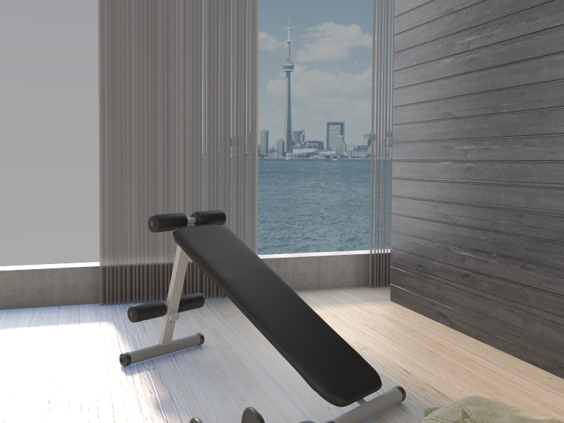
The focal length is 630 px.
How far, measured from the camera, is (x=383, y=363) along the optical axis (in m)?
3.18

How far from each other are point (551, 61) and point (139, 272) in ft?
9.79

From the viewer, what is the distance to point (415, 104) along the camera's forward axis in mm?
4168

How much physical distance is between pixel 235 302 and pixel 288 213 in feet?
105

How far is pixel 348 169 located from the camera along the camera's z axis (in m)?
33.7

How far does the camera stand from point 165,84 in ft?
14.5

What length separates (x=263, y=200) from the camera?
114 feet

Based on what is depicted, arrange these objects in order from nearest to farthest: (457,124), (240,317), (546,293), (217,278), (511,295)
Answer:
(217,278), (546,293), (511,295), (457,124), (240,317)

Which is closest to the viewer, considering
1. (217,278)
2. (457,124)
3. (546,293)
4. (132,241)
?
(217,278)

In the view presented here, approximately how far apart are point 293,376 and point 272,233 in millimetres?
31897

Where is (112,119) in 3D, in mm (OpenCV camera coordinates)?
(-1156, -632, 4364)

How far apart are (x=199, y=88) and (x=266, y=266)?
6.39ft

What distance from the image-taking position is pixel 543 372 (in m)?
3.03

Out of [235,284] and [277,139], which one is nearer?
[235,284]

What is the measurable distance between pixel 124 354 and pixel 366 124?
3111 cm

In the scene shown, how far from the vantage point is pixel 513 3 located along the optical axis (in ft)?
10.5

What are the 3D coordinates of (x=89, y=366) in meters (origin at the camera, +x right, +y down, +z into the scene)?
(-0.93, 0.75, 3.15)

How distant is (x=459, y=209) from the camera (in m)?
3.71

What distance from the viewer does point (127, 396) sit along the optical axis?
9.03ft

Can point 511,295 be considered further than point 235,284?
Yes

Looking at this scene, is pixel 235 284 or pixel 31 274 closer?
pixel 235 284

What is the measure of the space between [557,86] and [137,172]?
276 cm

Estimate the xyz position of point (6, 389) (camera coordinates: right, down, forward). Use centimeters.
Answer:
(-120, 77, 284)
